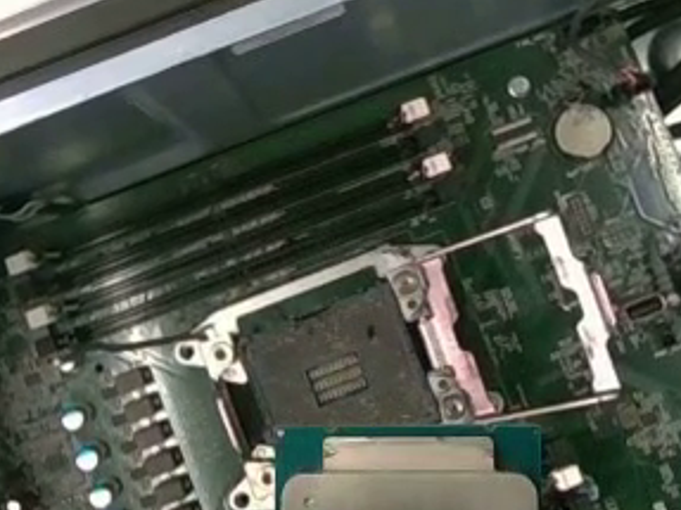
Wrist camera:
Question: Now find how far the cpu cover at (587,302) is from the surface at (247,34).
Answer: 14.5 centimetres.

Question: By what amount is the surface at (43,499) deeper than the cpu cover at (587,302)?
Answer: 5.4 centimetres.

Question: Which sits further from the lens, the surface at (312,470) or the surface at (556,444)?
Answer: The surface at (556,444).

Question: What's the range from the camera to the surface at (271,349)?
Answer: 33.6 centimetres.

